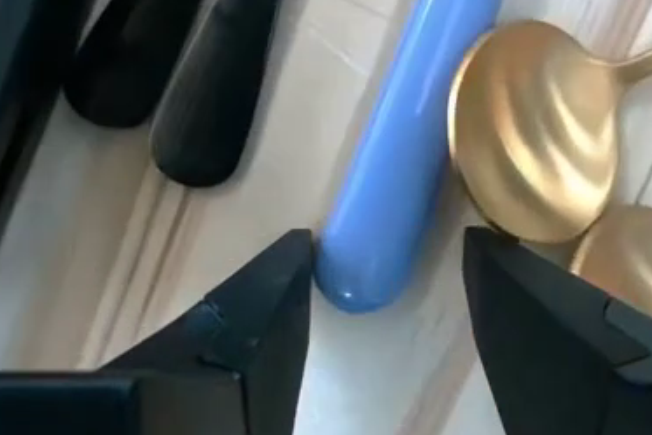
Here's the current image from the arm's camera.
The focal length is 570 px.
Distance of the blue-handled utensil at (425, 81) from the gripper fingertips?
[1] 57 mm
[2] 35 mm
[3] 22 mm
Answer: 2
